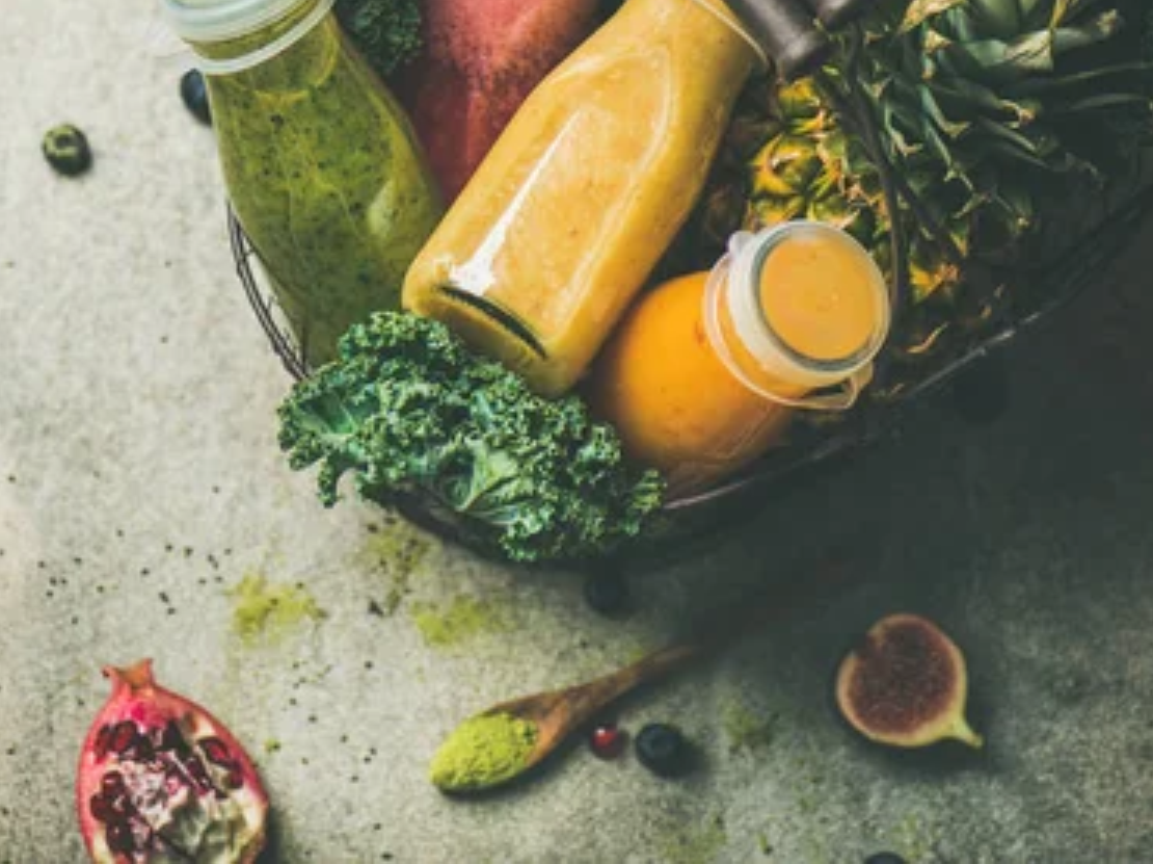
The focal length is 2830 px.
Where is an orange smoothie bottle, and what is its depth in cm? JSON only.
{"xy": [743, 350], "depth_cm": 78.6}
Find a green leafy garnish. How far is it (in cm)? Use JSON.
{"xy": [465, 444], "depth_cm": 79.9}
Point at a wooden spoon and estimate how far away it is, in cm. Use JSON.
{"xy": [643, 672], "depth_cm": 96.3}
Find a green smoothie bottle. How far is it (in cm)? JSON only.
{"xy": [303, 135], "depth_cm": 82.9}
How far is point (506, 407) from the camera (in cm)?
80.1
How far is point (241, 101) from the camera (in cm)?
82.4
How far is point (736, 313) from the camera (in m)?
0.780
